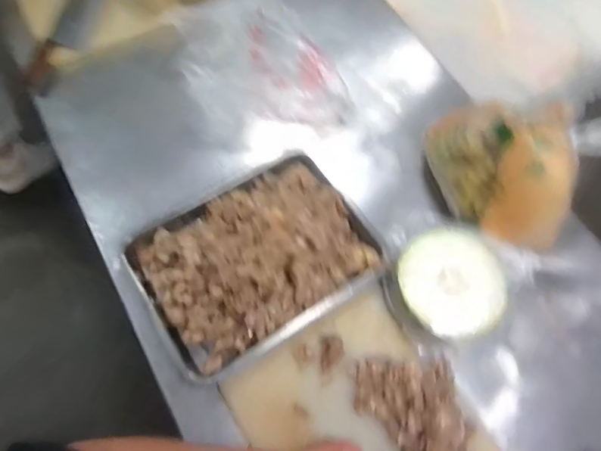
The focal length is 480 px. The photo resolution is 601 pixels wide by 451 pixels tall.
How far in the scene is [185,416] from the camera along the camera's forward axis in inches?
28.93

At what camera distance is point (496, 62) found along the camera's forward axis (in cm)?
110.6

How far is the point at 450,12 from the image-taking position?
3.801 feet

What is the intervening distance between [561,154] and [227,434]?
67.7cm

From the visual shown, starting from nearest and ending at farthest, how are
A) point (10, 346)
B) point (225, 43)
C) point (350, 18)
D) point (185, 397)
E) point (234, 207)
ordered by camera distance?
1. point (185, 397)
2. point (234, 207)
3. point (225, 43)
4. point (350, 18)
5. point (10, 346)

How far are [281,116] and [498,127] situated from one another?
40.1 centimetres

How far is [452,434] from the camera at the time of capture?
0.692 metres

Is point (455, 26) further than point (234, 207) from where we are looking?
Yes

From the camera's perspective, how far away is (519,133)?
74.4 cm

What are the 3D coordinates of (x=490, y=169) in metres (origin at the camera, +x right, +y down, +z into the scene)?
(0.307, -0.091, 0.769)

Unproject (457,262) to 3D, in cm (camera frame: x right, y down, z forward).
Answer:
(25.1, 5.9, 76.3)

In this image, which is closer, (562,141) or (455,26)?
(562,141)

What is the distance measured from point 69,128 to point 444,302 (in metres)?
0.754

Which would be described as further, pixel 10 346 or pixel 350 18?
pixel 10 346

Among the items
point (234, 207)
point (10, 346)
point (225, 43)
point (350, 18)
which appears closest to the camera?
point (234, 207)

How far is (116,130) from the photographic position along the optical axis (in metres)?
0.930

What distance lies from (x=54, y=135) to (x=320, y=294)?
0.588 m

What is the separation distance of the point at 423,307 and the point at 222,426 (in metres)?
0.365

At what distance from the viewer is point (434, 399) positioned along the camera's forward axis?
703mm

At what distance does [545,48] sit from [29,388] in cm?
170.7

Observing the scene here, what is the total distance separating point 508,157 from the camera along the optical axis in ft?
2.474

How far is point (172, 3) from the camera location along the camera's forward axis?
40.40 inches

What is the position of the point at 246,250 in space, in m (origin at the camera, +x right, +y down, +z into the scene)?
(-0.086, 0.040, 0.756)
